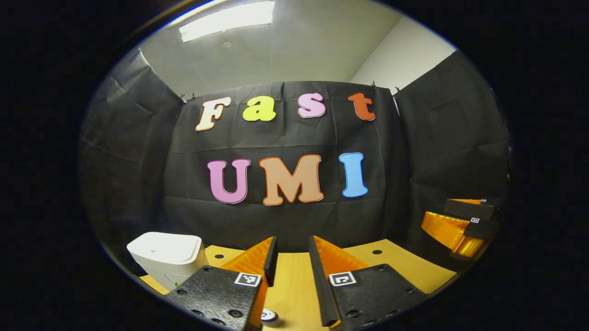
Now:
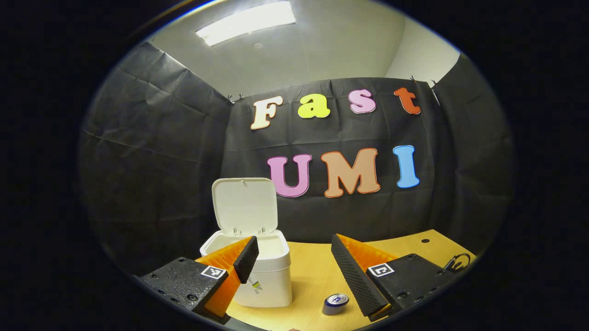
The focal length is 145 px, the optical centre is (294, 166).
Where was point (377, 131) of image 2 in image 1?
[323, 137]
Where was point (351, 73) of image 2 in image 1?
[311, 77]
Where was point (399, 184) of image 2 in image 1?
[345, 193]
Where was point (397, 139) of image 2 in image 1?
[344, 146]
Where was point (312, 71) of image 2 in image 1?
[274, 74]
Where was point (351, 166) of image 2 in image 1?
[292, 173]
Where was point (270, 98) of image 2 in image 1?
[219, 99]
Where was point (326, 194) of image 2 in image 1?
[265, 202]
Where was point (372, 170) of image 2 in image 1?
[314, 178]
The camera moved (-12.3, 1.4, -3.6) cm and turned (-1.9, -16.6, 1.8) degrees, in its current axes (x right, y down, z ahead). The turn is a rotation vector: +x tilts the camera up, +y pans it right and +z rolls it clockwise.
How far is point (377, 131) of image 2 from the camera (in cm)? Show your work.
Same point in image 1: (323, 137)
Lens distortion: too large to triangulate
Estimated depth ≈ 77.1 cm
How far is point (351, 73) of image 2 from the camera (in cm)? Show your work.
Same point in image 1: (311, 77)
Lens distortion: too large to triangulate
Estimated depth ≈ 170.9 cm
